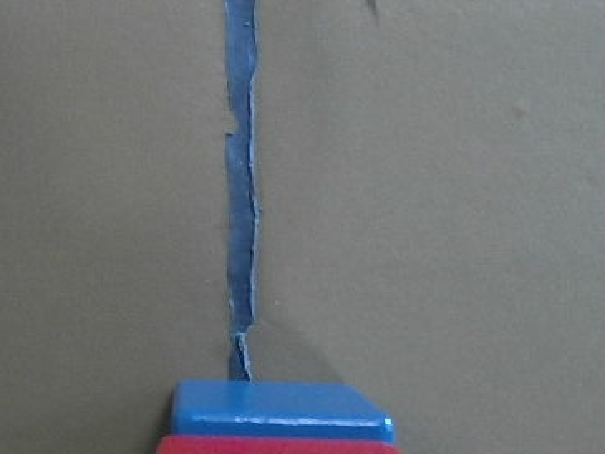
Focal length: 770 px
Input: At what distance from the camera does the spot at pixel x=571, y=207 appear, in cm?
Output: Estimated at 23.5 centimetres.
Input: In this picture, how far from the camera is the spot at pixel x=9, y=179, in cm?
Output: 21.5 centimetres, roughly.
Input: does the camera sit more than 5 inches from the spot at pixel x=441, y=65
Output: Yep
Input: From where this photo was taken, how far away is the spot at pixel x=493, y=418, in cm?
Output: Estimated at 23.0 centimetres.
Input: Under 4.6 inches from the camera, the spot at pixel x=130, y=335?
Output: Nope
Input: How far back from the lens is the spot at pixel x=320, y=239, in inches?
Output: Its depth is about 8.9 inches.
